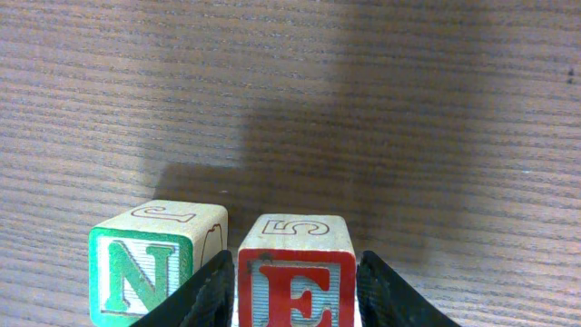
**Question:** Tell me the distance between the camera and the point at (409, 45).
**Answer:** About 3.7 inches

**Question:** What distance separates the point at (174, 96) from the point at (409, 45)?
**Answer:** About 3.2 inches

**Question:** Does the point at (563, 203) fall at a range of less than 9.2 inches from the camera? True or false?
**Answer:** True

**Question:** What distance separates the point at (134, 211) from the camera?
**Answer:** About 3.6 inches

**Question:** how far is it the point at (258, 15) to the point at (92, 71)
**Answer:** About 2.4 inches

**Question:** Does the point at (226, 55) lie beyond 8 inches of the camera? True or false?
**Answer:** False

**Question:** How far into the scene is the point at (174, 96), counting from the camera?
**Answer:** About 4.0 inches

